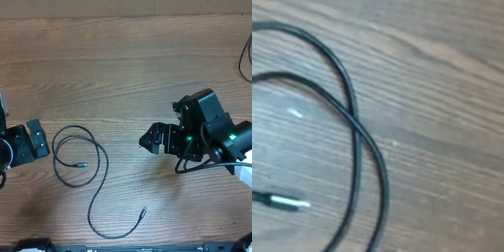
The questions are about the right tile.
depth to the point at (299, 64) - 0.397 meters
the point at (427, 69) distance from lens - 0.437 meters
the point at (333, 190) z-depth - 0.401 meters
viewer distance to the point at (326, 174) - 0.400 meters
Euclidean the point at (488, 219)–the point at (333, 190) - 0.127 meters
